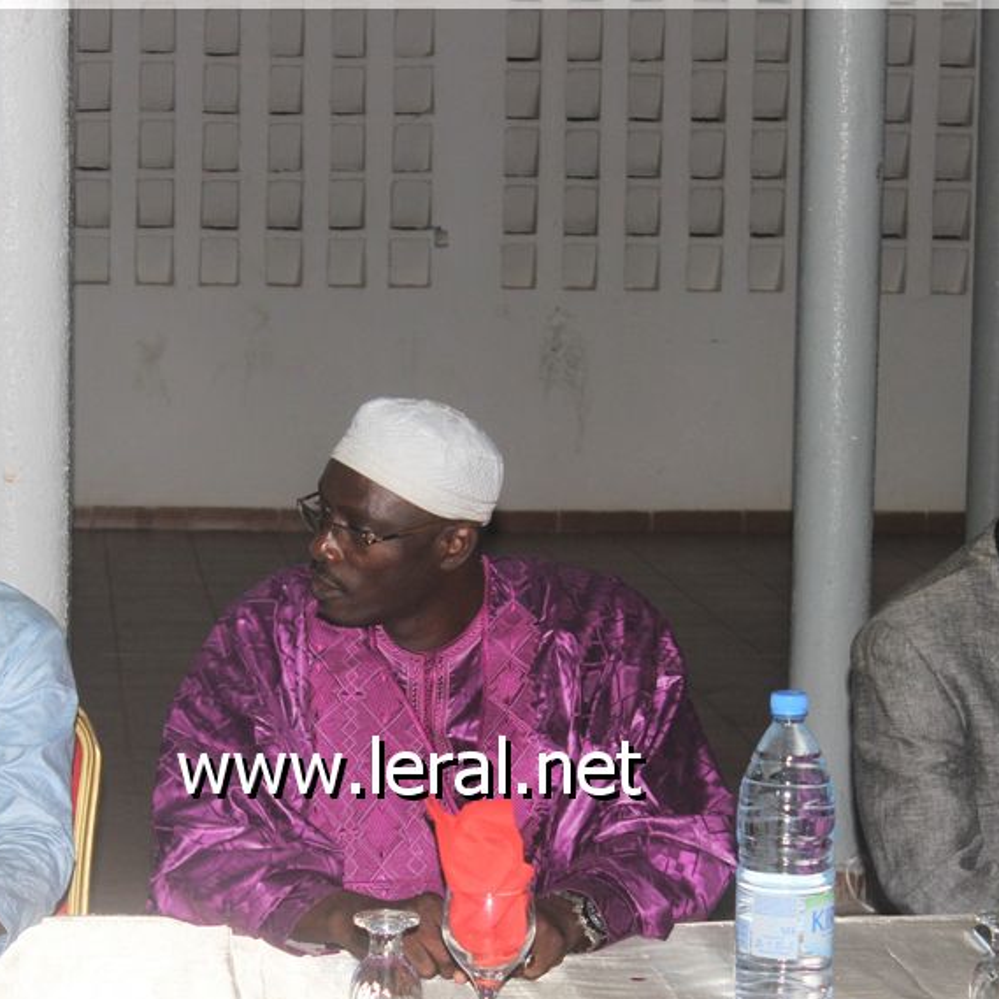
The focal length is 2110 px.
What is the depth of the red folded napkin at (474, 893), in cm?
225.8
